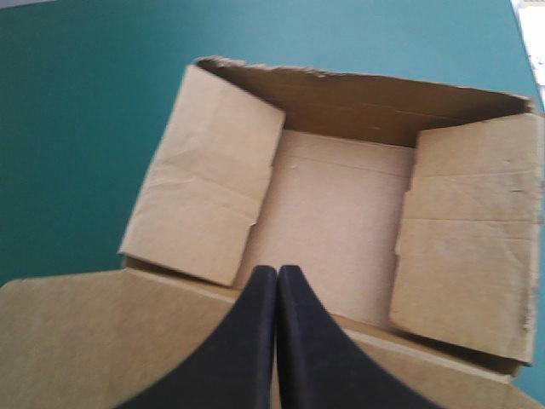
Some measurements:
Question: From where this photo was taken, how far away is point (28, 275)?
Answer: about 44.5 centimeters

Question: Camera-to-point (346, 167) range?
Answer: about 42.7 centimeters

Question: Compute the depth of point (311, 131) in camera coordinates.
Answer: about 44.0 centimeters

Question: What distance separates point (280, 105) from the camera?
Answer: about 39.7 centimeters

